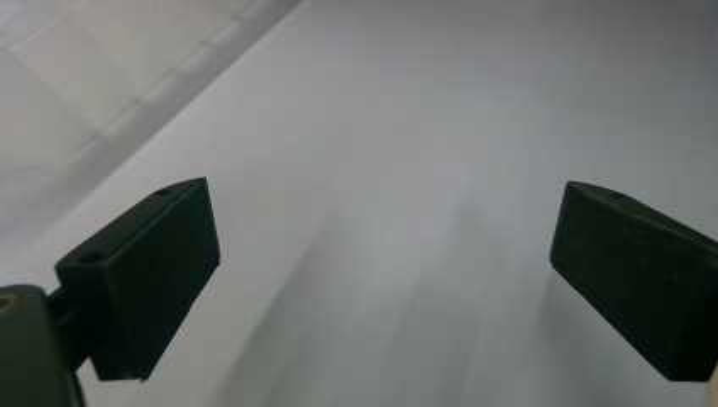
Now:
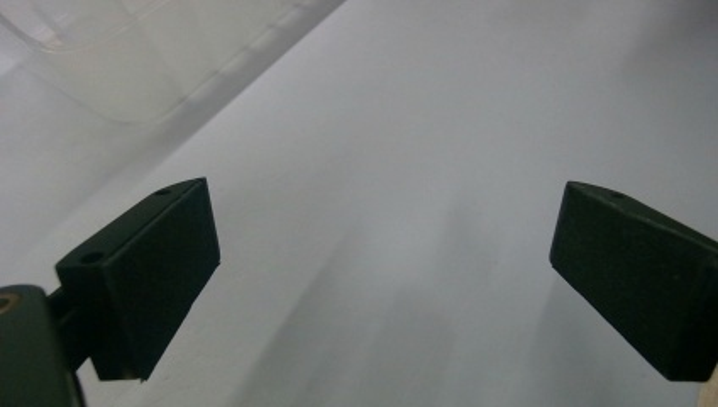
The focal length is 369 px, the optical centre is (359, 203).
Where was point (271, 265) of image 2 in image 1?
[187, 350]
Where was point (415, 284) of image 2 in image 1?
[357, 370]
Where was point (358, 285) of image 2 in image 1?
[289, 374]
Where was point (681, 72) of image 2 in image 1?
[657, 92]
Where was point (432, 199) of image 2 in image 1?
[380, 257]
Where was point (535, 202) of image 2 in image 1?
[499, 258]
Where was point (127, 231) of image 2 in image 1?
on the gripper
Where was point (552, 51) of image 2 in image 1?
[518, 69]
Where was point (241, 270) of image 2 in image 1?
hidden
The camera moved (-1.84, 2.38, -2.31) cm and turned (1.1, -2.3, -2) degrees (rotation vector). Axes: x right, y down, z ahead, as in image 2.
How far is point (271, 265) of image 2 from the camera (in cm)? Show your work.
Match in image 1: (187, 350)
Lens distortion: small
With the camera's turn undone = (187, 350) rotated by (-1.1, 2.3, 2) degrees = (198, 350)
Parallax in y = 350 - 265 = 85 px
Pixels from centre = 350 - 203 = 147 px
Depth = (focal length * move down - pixels from centre * move ahead) / parallax = (369 * 2.38 - 147 * (-2.31)) / 85 = (878.22 - (-339.57)) / 85 = 1217.79 / 85 = 14.3 cm
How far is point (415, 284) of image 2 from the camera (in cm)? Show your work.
Match in image 1: (357, 370)
Lens distortion: small
With the camera's turn undone = (357, 370) rotated by (-1.1, 2.3, 2) degrees = (366, 379)
Parallax in y = 379 - 284 = 95 px
Pixels from centre = 379 - 203 = 176 px
Depth = (focal length * move down - pixels from centre * move ahead) / parallax = (369 * 2.38 - 176 * (-2.31)) / 95 = (878.22 - (-406.56)) / 95 = 1284.78 / 95 = 13.5 cm
